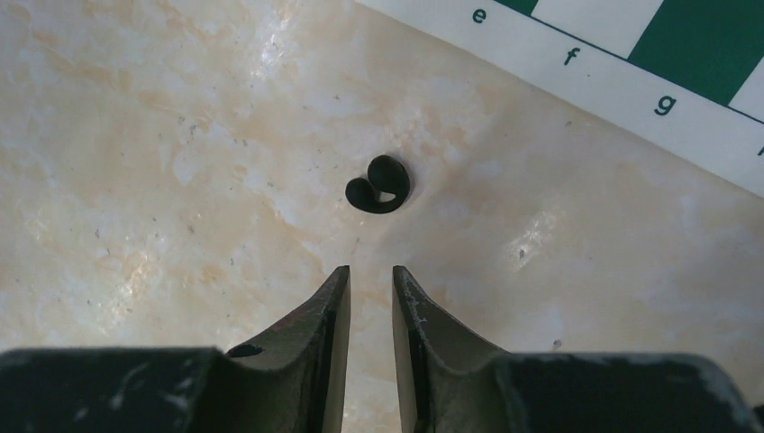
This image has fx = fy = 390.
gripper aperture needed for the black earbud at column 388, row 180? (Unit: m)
0.018
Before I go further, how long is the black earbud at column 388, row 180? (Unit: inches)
1.0
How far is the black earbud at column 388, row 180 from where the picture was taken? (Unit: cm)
15.9
